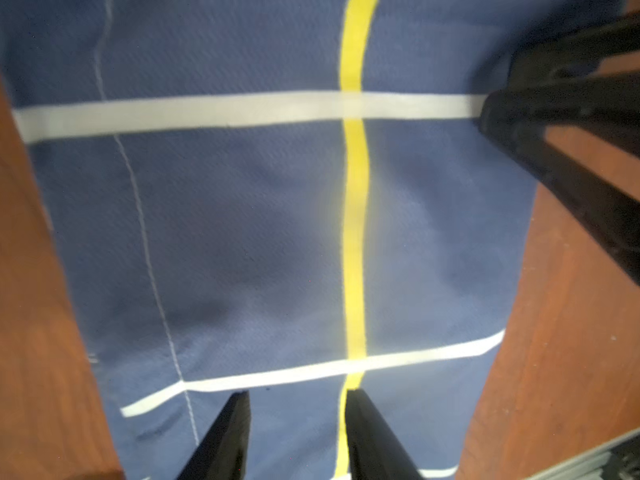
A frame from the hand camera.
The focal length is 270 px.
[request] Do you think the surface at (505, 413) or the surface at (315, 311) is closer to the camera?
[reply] the surface at (315, 311)
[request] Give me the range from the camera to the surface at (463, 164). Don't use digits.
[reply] twelve centimetres
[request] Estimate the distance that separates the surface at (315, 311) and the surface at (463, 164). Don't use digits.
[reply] nine centimetres
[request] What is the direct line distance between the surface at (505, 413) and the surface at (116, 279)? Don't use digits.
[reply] twenty-nine centimetres
